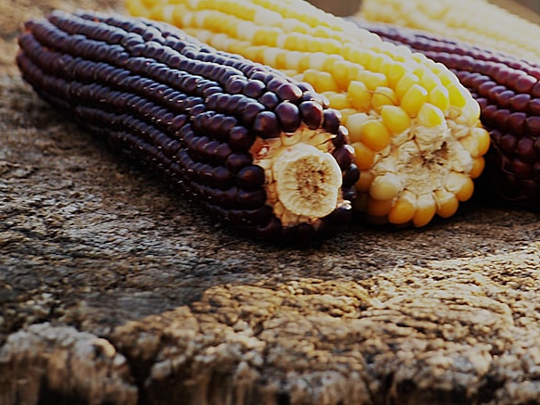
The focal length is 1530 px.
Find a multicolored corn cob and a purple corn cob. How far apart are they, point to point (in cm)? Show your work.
Multicolored corn cob: at (354, 78), depth ≈ 54.7 cm
Purple corn cob: at (200, 120), depth ≈ 51.5 cm
Offset in the image plane ≈ 5.2 cm
Depth offset = 54.7 - 51.5 = 3.2 cm
Straight-line distance = sqrt(offset in the image plane^2 + depth offset^2) = sqrt(5.2^2 + 3.2^2) = 6.1 cm
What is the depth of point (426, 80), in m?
0.544
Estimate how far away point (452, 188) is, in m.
0.548
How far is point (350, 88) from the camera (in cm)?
54.5
